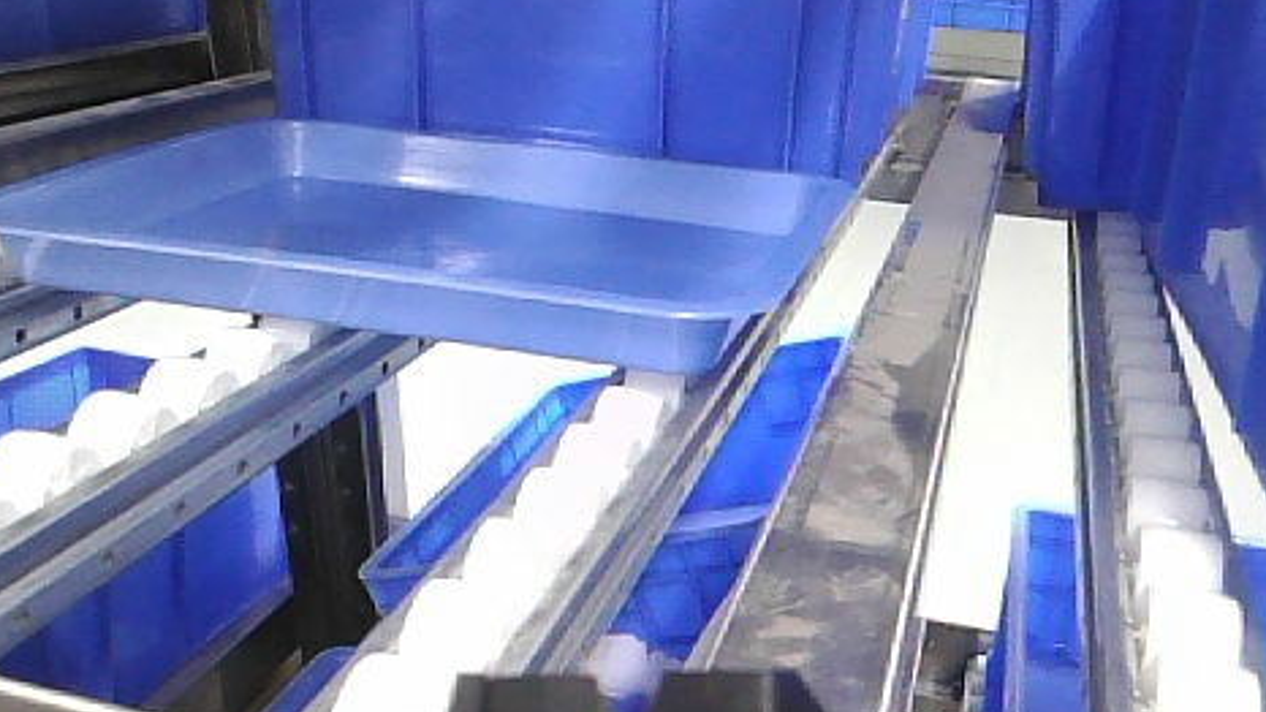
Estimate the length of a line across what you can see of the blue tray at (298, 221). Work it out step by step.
True size ≈ 32.8 cm
Edges: (9, 187), (792, 279)
Apparent size = √((792 − 9)² + (279 − 187)²) = 788 px
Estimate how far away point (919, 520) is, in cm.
33.9
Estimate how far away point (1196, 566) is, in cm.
36.2
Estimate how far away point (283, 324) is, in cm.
52.0
